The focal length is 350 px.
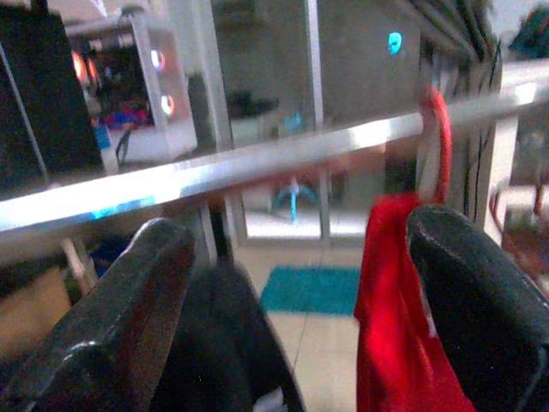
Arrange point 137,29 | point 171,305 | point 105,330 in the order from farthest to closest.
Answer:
point 137,29 → point 171,305 → point 105,330

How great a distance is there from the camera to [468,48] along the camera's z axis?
1.170 metres

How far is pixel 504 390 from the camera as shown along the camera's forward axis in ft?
0.212

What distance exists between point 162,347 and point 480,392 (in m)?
0.068

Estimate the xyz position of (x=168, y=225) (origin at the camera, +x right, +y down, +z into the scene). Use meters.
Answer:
(-0.028, 0.005, 0.091)

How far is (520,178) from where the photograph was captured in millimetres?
1119

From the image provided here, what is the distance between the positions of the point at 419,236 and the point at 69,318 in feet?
0.261

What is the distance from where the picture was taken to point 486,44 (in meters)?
1.158

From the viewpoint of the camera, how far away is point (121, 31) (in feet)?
3.170

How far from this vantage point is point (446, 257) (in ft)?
0.251

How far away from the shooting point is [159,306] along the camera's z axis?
75mm

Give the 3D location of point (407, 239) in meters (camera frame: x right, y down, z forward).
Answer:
(0.038, 0.009, 0.100)

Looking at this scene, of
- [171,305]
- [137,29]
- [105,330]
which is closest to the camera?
[105,330]

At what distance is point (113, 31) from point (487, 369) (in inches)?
45.14

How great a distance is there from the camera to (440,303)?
0.082 metres

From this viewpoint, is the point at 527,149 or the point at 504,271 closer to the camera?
the point at 504,271

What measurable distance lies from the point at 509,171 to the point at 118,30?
4.068 ft

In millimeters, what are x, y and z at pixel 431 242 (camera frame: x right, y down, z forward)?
(37, 9, 84)

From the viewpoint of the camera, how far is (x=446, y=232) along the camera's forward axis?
0.272ft

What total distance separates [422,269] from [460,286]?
0.016m

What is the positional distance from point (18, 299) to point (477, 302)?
100.2 cm

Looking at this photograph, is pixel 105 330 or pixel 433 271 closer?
pixel 105 330

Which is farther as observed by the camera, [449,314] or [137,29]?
[137,29]
